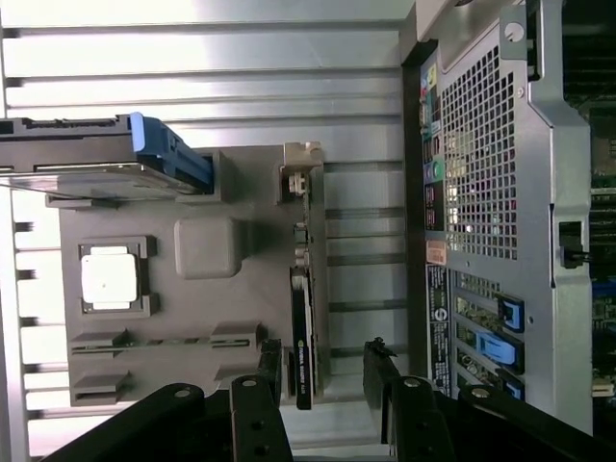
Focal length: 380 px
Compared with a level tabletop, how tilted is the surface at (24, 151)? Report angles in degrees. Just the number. 2
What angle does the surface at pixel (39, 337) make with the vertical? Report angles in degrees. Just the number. 90
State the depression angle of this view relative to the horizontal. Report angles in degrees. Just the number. 88
